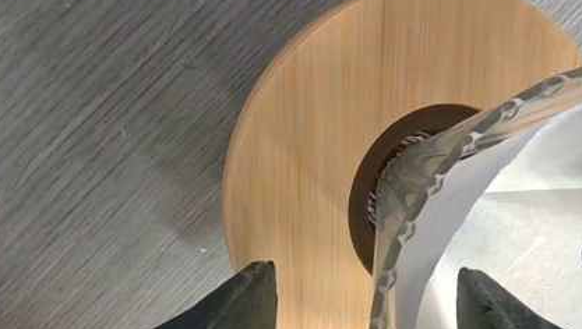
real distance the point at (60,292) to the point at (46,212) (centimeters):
3.2
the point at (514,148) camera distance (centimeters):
9.9
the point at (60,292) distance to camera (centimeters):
24.1
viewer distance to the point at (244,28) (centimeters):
23.7
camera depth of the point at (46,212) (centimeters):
23.4
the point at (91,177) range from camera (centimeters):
23.5
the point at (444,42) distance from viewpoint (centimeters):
15.6
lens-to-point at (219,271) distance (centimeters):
25.6
